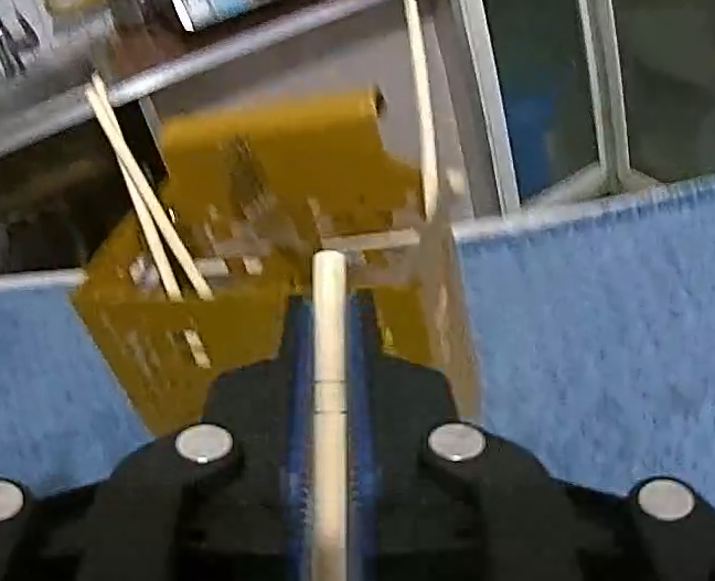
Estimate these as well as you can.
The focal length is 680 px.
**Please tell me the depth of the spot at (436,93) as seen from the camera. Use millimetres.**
1301

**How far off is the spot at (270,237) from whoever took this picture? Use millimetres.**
321

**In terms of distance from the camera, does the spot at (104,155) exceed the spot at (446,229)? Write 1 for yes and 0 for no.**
1

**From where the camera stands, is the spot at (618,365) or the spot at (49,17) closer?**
spot at (618,365)

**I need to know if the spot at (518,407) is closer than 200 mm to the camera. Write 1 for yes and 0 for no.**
0

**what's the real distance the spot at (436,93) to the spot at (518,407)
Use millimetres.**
1069

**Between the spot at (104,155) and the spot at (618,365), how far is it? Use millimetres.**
1009

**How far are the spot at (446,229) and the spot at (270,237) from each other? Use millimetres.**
87

